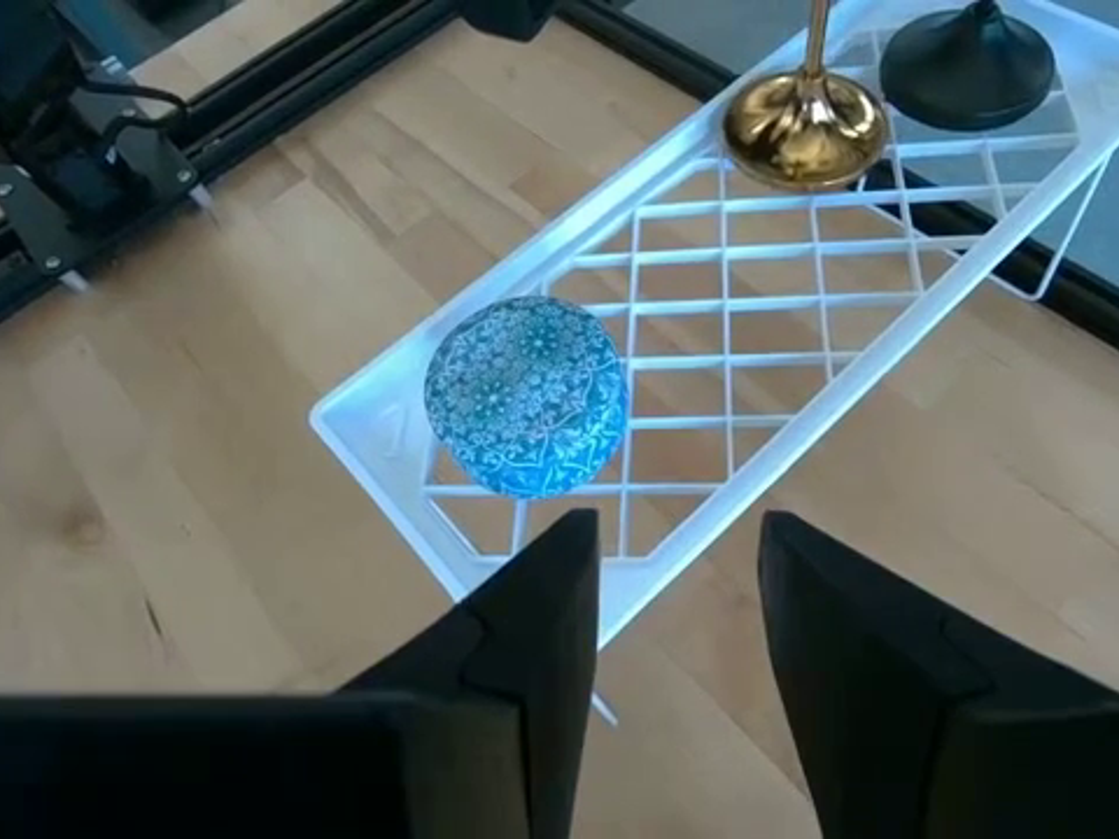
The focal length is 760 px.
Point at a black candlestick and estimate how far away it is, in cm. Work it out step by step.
Position in the image: (970, 59)
Edge pixels: (887, 92), (1048, 46)
Span in pixels = sqrt((1048 - 887)**2 + (92 - 46)**2) = 167 px
True span ~ 6.6 cm
Distance from the camera = focal length * true span / span in pixels = 760 * 6.6 / 167 = 30.0 cm
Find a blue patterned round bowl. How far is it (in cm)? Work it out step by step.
Position in the image: (523, 385)
Edge pixels: (485, 311), (572, 486)
Span in pixels = sqrt((572 - 485)**2 + (486 - 311)**2) = 195 px
True span ~ 6.4 cm
Distance from the camera = focal length * true span / span in pixels = 760 * 6.4 / 195 = 24.9 cm
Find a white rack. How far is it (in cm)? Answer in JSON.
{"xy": [674, 210], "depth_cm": 31.1}
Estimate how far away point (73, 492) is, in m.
0.460
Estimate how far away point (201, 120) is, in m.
0.592
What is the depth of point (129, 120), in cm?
54.6
